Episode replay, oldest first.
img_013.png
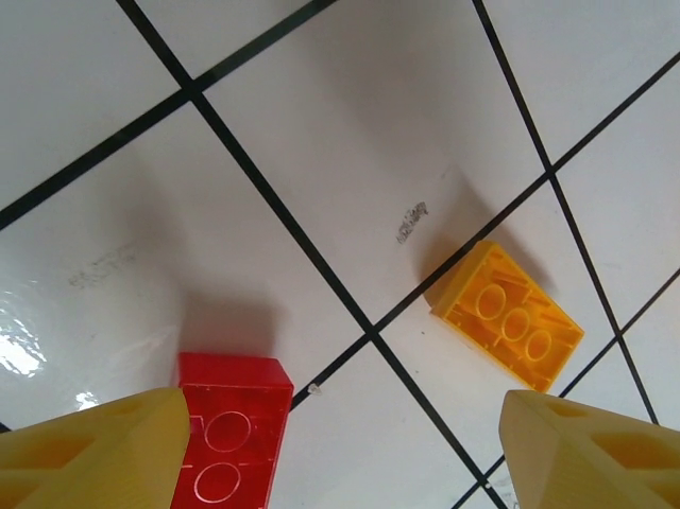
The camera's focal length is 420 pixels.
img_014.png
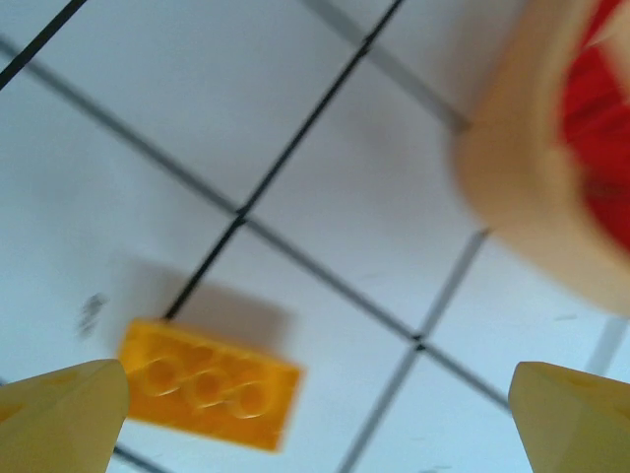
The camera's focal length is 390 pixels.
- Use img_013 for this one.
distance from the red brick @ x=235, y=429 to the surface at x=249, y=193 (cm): 6.9
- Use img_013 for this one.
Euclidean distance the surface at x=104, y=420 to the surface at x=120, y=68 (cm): 8.8
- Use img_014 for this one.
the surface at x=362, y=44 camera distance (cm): 18.2
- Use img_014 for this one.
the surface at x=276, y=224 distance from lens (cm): 16.7
